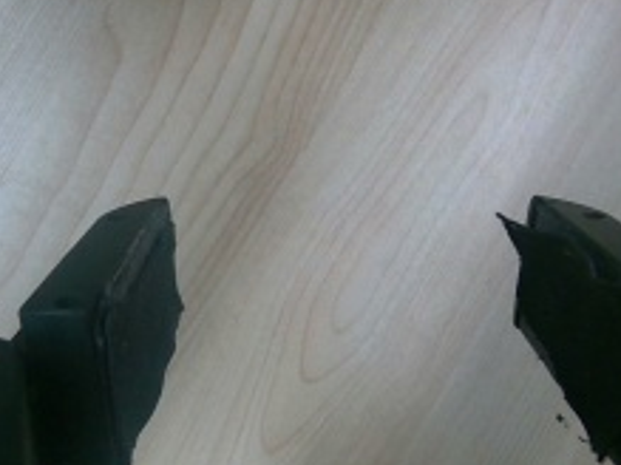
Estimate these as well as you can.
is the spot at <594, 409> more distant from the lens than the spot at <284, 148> No.
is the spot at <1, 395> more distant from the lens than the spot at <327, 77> No.
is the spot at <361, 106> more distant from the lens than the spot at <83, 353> Yes.
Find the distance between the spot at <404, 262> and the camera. The spot at <404, 262> sits about 230 millimeters away.
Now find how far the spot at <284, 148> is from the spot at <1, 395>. I'd say 168 millimeters.
